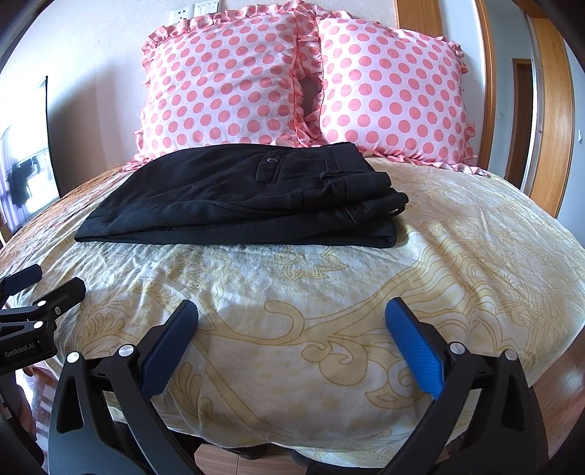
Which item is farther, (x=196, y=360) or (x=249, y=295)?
(x=249, y=295)

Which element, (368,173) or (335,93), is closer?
(368,173)

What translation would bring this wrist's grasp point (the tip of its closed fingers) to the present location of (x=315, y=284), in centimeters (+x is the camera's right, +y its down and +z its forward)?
(1.3, -0.9, 0.1)

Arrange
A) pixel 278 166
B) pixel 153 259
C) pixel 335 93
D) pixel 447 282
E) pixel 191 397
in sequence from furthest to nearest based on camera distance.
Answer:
pixel 335 93, pixel 278 166, pixel 153 259, pixel 447 282, pixel 191 397

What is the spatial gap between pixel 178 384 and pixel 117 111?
2.816 feet

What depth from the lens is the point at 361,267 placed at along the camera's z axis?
142 mm

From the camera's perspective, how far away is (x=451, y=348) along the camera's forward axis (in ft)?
0.199

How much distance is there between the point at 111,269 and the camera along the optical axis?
0.446ft

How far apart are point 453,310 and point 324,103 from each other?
0.493 metres

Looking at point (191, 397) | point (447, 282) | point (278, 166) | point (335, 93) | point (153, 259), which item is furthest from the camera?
point (335, 93)

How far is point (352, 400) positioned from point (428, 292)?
0.263 ft

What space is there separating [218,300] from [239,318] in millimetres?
19

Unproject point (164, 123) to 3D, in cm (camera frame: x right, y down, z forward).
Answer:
(-30.5, -27.4, 42.4)

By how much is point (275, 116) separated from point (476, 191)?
42.3 centimetres

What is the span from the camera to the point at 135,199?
0.203 meters

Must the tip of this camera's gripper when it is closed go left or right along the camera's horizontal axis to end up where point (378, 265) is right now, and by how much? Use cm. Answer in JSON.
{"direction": "right", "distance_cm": 5.7}

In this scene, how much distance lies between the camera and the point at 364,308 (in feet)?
0.369

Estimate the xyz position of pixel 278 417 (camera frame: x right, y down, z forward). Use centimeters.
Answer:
(-0.5, 6.9, 6.6)

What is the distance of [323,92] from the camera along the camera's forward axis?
0.446 meters

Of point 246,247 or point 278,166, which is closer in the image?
point 246,247

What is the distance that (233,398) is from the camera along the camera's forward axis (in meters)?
0.072

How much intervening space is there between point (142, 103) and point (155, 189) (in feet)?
1.838

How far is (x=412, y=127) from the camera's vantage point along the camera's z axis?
0.377 m

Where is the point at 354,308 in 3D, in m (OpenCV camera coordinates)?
(0.033, 0.038, 0.113)

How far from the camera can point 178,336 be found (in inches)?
3.23

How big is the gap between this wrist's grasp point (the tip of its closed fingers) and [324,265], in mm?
31

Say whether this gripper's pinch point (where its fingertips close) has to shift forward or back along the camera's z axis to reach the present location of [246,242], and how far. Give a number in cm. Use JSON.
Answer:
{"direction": "forward", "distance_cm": 2.7}
